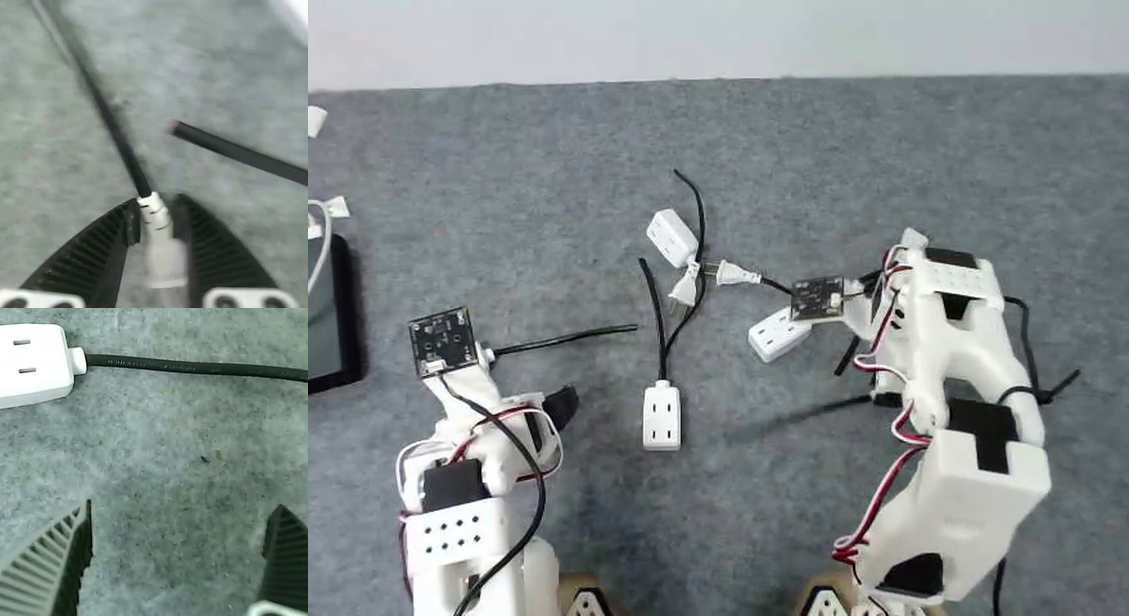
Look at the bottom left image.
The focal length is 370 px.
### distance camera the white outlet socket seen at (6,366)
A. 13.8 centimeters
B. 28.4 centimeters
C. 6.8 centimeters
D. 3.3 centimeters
A.

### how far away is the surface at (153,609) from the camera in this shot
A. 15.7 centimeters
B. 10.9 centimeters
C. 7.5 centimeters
A.

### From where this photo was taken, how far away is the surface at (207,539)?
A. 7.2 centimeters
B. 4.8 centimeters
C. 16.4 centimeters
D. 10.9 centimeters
C.

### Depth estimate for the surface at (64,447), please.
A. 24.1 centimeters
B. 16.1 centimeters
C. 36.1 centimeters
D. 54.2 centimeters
B.

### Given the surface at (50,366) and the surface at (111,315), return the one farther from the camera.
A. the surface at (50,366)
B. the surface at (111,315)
B.

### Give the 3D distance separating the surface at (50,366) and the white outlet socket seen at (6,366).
1.7 centimeters

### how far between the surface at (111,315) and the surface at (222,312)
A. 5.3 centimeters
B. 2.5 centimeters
A.

